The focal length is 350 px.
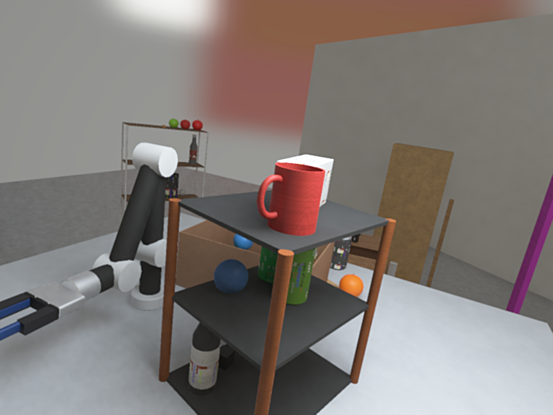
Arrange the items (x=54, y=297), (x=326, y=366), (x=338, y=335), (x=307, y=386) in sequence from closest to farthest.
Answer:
(x=54, y=297) < (x=307, y=386) < (x=326, y=366) < (x=338, y=335)

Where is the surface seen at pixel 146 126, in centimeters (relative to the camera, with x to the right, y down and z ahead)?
(-92.1, -57.4, 250.2)

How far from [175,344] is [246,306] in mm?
271

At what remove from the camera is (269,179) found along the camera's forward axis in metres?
0.493

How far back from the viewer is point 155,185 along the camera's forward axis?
2.757ft

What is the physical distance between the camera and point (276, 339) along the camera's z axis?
0.476m

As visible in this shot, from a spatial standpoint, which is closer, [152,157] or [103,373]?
[103,373]

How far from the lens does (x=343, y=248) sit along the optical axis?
1.307 metres

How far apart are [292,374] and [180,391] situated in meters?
0.235

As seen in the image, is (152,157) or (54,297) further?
(152,157)

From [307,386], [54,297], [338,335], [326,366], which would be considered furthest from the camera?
[338,335]

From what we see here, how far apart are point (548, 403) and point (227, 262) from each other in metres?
0.786

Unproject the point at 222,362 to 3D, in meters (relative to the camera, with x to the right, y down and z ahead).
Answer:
(-0.114, 0.326, 0.744)

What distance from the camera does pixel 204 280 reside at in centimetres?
102.4

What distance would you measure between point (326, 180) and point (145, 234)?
1.570 ft

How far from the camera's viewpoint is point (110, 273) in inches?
30.38

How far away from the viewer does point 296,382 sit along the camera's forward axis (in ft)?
2.427

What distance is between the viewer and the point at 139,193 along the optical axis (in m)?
0.820

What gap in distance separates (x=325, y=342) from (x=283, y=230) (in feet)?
1.640

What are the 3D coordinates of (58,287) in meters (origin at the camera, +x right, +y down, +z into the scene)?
(-0.428, 0.157, 0.695)

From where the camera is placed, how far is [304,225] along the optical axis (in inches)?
20.41

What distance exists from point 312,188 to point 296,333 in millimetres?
256
